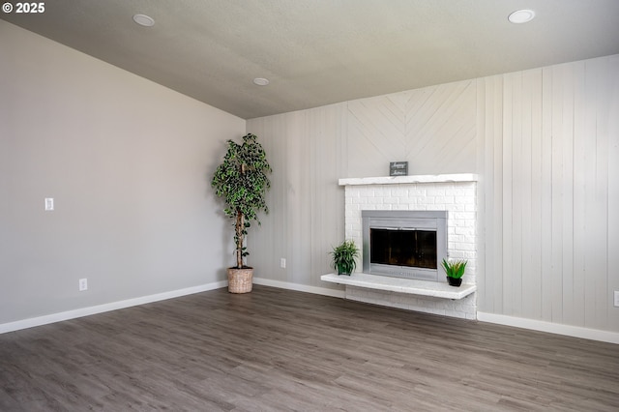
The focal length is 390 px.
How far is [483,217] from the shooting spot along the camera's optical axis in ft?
12.3

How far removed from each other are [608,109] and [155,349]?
405 centimetres

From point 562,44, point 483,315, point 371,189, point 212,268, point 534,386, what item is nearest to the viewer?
point 534,386

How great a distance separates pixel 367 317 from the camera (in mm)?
3881

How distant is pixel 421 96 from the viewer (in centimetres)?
410

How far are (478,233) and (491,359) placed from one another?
4.35ft

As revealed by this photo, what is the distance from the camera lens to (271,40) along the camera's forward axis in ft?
11.3

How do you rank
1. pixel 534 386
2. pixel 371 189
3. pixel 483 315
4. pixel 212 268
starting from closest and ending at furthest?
pixel 534 386
pixel 483 315
pixel 371 189
pixel 212 268

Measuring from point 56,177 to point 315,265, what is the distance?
9.83ft

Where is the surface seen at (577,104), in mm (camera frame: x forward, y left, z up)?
(3264, -2236, 842)

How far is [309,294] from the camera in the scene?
4930 millimetres

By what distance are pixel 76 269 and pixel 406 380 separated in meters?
3.35

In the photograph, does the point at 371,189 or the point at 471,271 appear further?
the point at 371,189

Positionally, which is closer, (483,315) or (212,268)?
(483,315)

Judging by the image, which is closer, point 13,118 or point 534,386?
point 534,386

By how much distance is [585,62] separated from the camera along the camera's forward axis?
3.22 metres

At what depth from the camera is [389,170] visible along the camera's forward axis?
14.3 feet

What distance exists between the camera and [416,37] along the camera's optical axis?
3135 mm

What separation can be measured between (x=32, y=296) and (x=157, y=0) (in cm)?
287

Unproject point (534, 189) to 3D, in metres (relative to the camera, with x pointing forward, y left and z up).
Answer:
(3.46, -1.99, 0.15)

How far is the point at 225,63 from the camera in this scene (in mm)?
3975

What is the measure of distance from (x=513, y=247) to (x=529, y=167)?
0.73m

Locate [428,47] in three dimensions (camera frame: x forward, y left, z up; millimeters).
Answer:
(3283, -1001, 1325)
